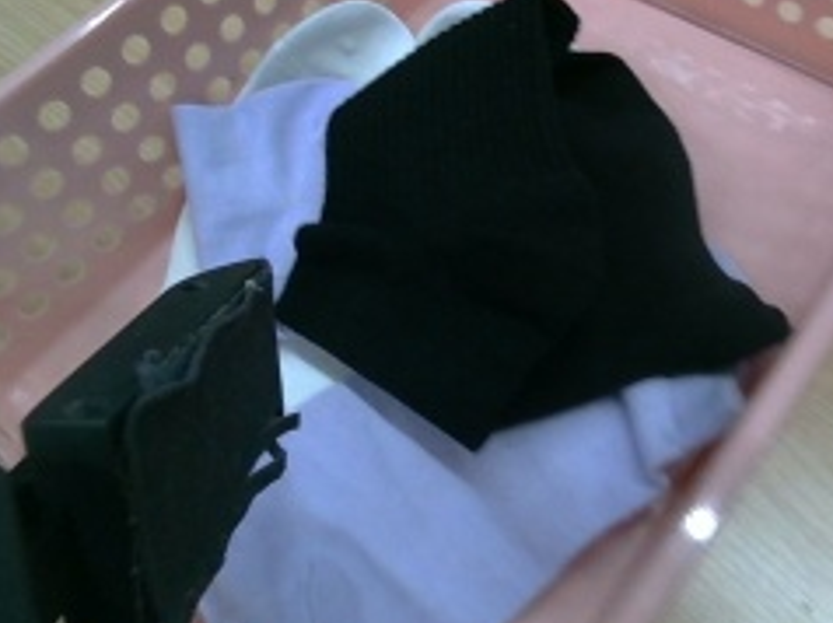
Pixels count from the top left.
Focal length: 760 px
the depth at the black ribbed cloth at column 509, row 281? 19.7 cm
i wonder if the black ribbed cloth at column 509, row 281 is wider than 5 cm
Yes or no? Yes
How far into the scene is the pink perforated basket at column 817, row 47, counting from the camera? 27.2 cm
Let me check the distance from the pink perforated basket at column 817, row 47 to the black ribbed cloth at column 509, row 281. 15.6 cm
